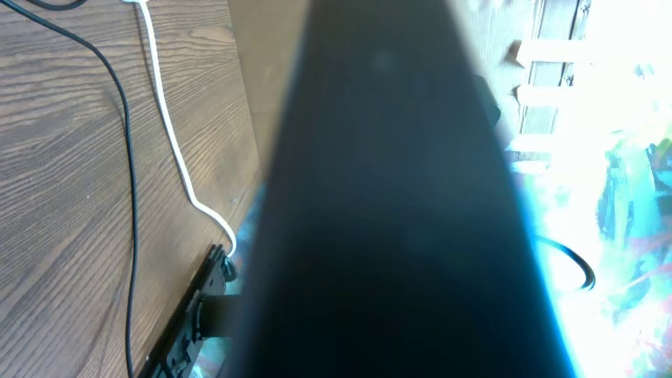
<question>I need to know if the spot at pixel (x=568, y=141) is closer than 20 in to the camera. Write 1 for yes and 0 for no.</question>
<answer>0</answer>
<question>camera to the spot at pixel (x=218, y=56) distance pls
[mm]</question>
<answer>736</answer>
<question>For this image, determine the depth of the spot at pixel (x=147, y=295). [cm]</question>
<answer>44.6</answer>
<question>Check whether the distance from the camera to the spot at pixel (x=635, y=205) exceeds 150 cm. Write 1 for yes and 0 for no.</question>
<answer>0</answer>
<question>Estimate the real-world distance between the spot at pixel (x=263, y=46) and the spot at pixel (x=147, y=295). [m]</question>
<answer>0.660</answer>
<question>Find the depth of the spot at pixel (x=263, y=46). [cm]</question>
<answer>86.7</answer>
